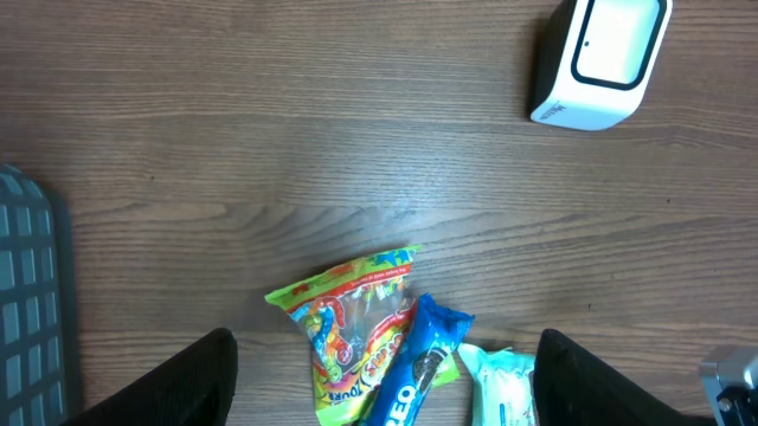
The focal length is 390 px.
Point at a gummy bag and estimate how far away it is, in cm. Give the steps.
Pixel: (351, 307)
Endpoints: (338, 265), (383, 376)
Apparent size = √((383 − 338)² + (376 − 265)²) = 120 px
True size ≈ 11.0 cm
Distance from the camera = focal length × true size / apparent size = 390 × 11.0 / 120 = 35.8 cm
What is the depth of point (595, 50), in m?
0.344
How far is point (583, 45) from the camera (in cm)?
34.2
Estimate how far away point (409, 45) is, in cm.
40.0
